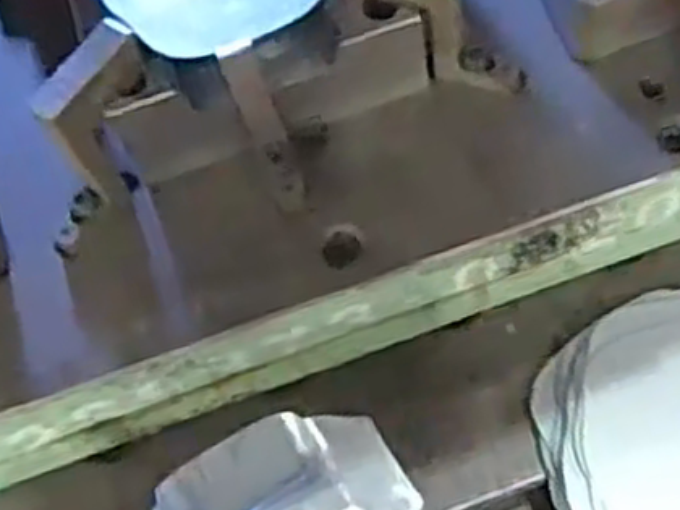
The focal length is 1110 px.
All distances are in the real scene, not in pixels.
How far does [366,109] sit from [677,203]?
166 millimetres

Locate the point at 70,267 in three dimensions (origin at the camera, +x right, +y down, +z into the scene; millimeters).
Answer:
(-129, 7, 551)

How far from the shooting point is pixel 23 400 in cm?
52.4

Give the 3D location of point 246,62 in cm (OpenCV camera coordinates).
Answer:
(-4.0, -8.5, 50.5)

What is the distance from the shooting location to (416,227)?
0.539 meters

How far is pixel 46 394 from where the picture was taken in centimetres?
52.4

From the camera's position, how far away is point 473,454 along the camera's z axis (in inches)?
22.38

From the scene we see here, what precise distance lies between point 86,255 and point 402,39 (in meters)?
0.188

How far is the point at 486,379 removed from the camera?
0.591m

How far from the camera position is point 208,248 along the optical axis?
1.795 feet

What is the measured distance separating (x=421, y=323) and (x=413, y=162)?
0.083 m

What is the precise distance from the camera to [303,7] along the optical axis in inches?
20.02

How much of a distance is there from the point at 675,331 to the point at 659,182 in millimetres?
74

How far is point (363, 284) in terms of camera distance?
1.759 feet

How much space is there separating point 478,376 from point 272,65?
0.653 feet

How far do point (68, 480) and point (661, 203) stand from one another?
33.8 centimetres

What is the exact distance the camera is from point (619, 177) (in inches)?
20.79

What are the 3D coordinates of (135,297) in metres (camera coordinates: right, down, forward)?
(-0.097, 0.021, 0.541)
